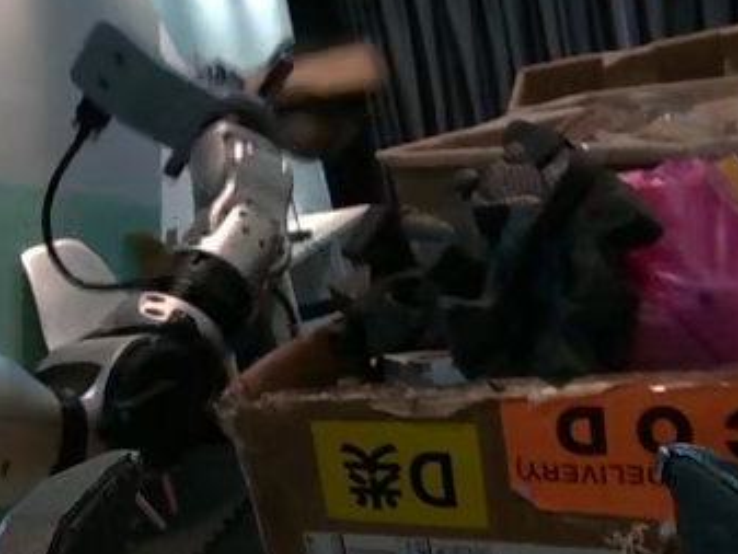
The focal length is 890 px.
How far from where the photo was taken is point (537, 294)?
14.62 inches

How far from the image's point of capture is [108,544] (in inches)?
3.57

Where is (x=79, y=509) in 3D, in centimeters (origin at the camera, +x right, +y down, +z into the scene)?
(-2.9, 2.3, 8.5)

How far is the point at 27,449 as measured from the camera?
0.356 metres

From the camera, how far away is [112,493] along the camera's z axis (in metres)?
0.092

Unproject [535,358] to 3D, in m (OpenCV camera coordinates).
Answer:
(0.067, 0.033, 0.360)

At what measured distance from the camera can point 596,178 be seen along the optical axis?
0.377 metres

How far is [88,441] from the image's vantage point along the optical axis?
1.262ft

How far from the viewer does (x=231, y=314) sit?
1.499ft

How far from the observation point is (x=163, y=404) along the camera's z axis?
1.341ft

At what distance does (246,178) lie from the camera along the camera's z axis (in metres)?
0.502

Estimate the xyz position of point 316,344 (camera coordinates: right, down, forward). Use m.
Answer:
(-0.028, 0.035, 0.458)
